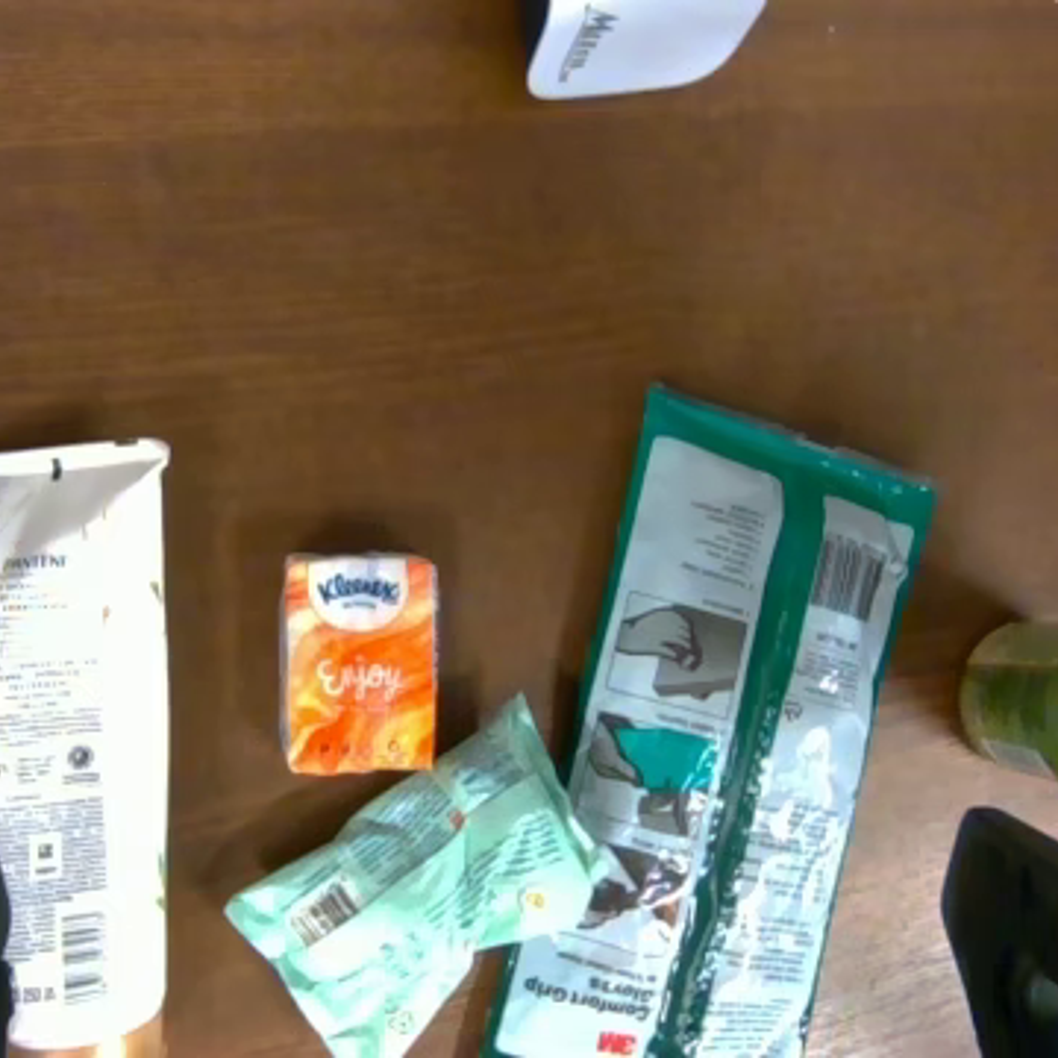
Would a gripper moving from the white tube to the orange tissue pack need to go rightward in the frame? yes
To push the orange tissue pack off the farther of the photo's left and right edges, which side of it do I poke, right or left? left
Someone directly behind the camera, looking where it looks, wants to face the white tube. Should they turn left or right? left
